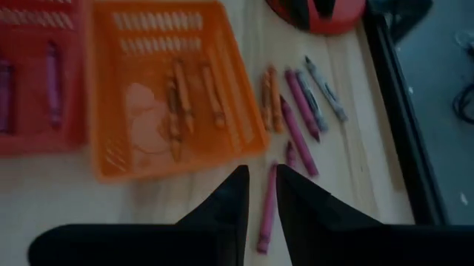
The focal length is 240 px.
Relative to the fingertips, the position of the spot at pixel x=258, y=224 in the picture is lower.
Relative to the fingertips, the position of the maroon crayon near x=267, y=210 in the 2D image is lower.
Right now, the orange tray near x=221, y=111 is 0.128 meters from the gripper tips.
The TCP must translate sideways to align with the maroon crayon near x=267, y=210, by 0.013 meters right.
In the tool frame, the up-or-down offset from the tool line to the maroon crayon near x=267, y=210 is 0.077 meters down.
